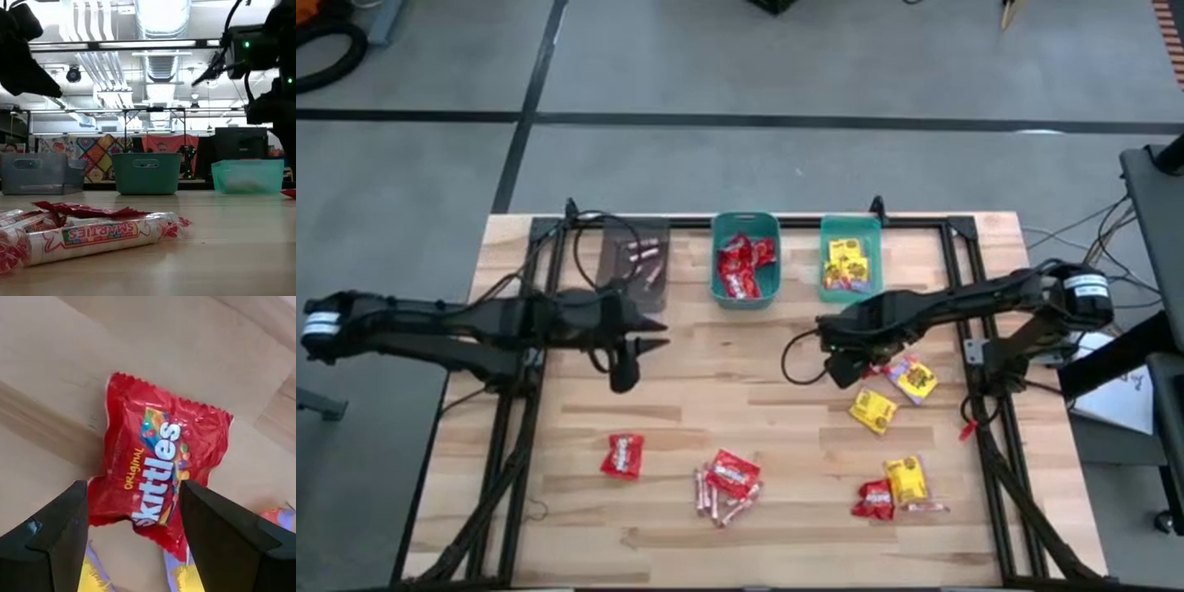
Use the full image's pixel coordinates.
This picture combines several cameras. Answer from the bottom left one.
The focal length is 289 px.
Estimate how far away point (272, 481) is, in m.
0.160
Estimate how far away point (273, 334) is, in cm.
13.9
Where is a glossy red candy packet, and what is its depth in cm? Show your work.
Position in the image: (156, 470)
Edges: (129, 519), (174, 395)
Apparent size = sqrt((174 - 129)**2 + (519 - 395)**2) = 132 px
Actual size ~ 6.1 cm
Distance = focal length * actual size / apparent size = 289 * 6.1 / 132 = 13.4 cm
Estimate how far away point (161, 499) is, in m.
0.133
